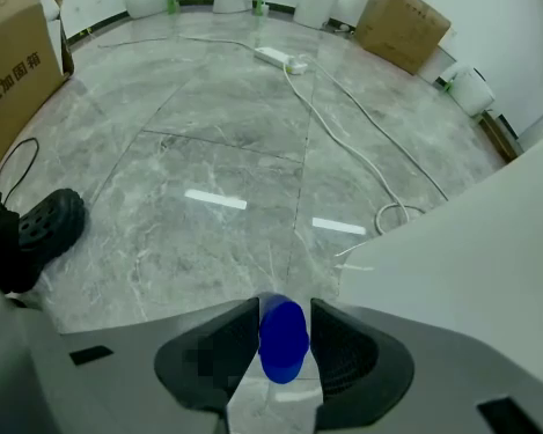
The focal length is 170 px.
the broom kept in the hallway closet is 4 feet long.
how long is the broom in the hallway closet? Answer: 4 feet
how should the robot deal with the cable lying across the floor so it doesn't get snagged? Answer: lift it gently, don't yank it
camera distance: the marble floor at (x=207, y=145) less than the spot at pixel (x=229, y=280)? Answer: no
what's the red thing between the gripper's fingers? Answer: the thing between the fingers is actually blue, not red.
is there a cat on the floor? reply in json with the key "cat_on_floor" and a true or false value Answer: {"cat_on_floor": false}
